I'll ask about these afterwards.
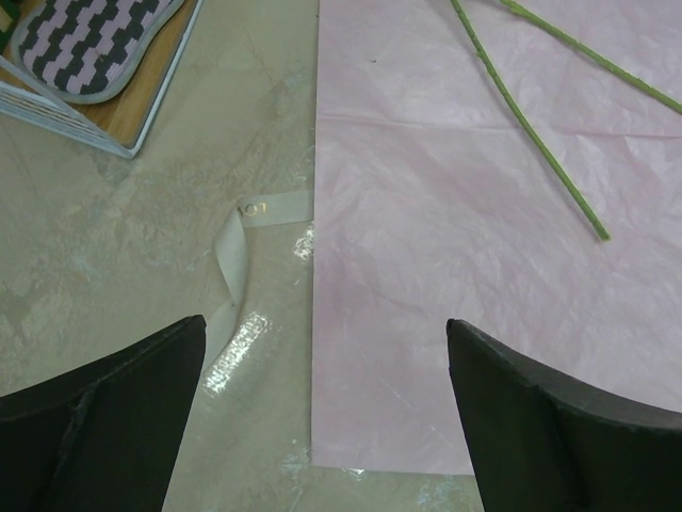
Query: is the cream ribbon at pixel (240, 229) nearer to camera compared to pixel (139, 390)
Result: no
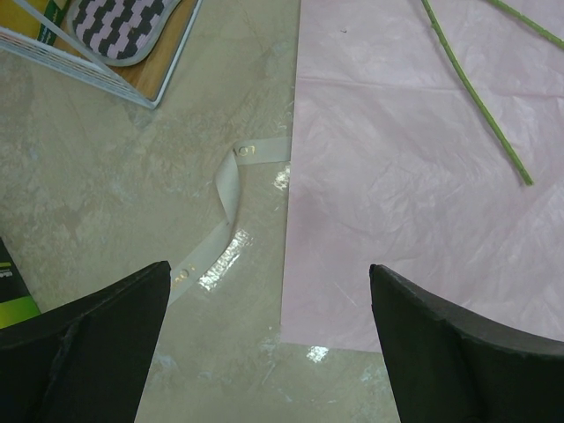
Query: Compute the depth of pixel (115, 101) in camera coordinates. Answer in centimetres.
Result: 35.7
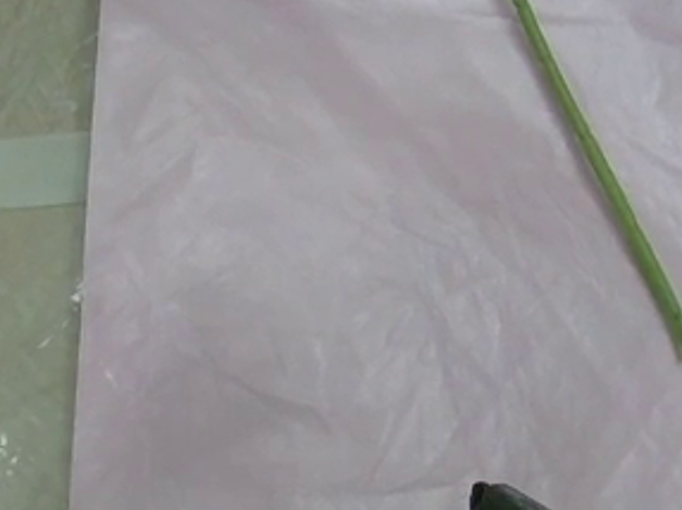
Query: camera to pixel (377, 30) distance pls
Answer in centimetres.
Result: 34.9
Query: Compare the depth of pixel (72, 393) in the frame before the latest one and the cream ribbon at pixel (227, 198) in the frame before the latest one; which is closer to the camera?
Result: pixel (72, 393) in the frame before the latest one
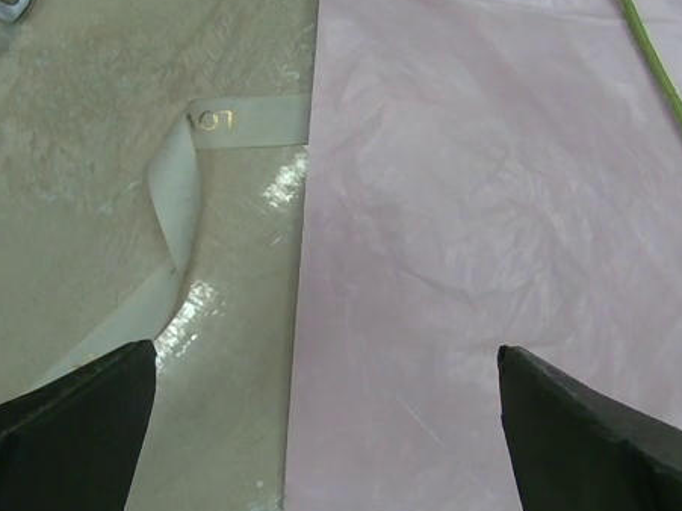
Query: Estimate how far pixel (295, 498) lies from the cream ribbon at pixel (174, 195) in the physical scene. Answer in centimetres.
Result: 15.8
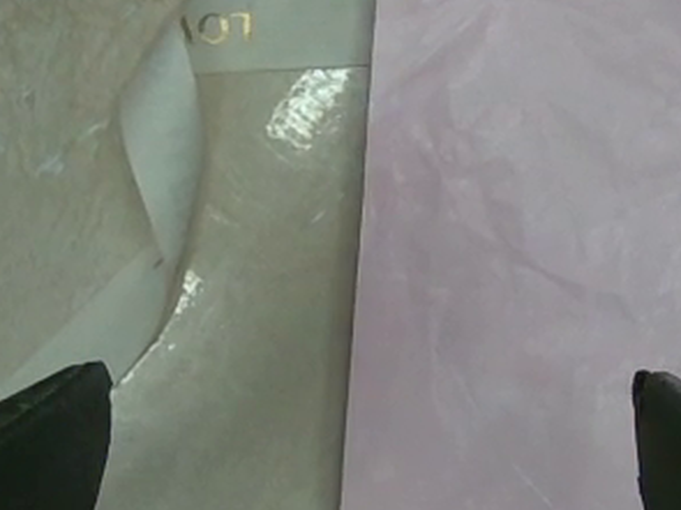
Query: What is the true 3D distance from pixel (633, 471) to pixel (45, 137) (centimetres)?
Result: 21.6
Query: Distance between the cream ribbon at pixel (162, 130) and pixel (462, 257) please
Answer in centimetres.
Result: 10.0
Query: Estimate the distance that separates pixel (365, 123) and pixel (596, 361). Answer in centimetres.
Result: 10.7
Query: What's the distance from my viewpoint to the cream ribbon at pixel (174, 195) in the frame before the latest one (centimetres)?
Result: 27.2
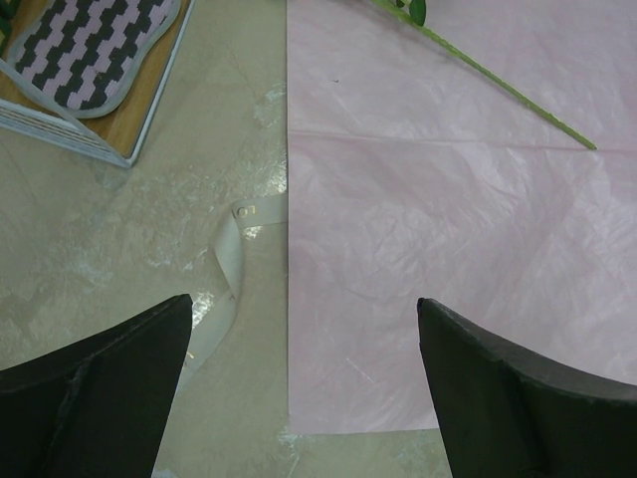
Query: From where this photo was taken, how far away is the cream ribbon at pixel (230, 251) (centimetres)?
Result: 32.0
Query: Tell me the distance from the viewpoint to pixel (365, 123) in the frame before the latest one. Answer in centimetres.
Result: 28.9
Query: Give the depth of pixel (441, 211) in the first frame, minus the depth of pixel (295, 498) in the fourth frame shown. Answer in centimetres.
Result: 4.4
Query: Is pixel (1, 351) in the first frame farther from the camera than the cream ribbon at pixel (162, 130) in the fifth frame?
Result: yes
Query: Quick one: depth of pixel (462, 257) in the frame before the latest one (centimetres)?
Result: 28.5
